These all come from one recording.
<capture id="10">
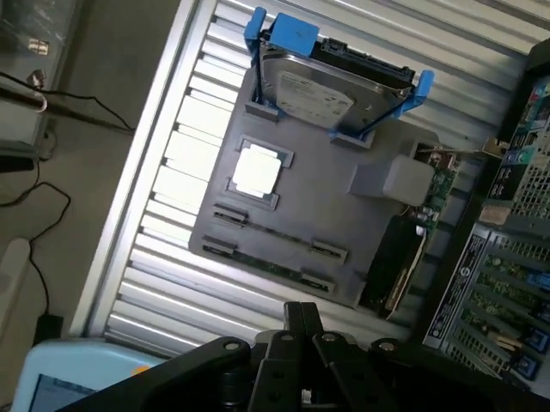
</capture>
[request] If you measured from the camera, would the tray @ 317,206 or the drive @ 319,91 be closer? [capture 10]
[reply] The drive.
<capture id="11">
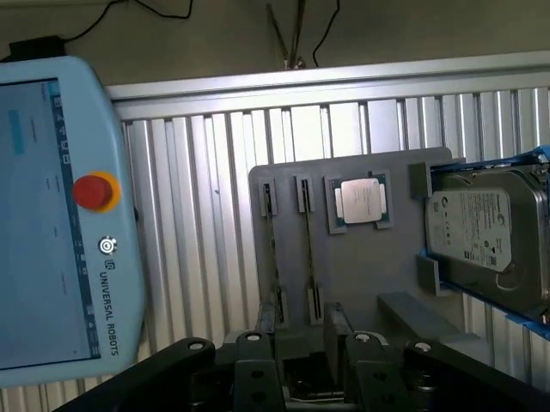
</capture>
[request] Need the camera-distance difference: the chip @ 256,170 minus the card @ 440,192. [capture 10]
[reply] 52 mm.
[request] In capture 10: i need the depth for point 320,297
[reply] 380 mm.
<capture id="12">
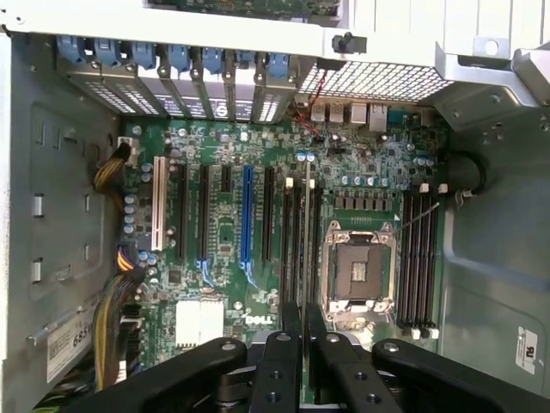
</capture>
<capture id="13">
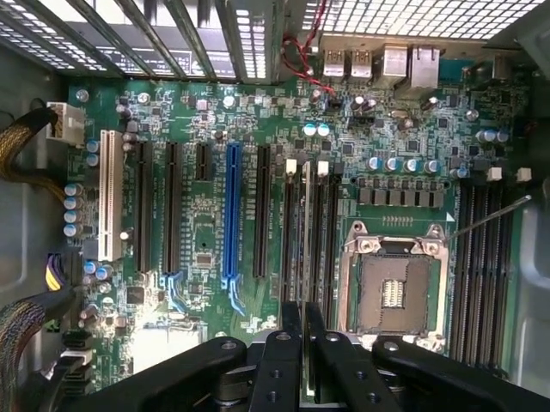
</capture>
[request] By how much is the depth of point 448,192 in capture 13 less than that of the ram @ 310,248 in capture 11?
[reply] 102 mm.
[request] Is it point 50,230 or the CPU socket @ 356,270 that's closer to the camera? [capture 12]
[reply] Point 50,230.
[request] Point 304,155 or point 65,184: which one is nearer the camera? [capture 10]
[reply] Point 304,155.
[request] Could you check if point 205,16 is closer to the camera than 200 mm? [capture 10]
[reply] Nope.
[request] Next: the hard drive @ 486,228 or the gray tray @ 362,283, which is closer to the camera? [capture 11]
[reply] The hard drive.
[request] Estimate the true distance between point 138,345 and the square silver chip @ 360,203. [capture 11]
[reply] 255 mm.
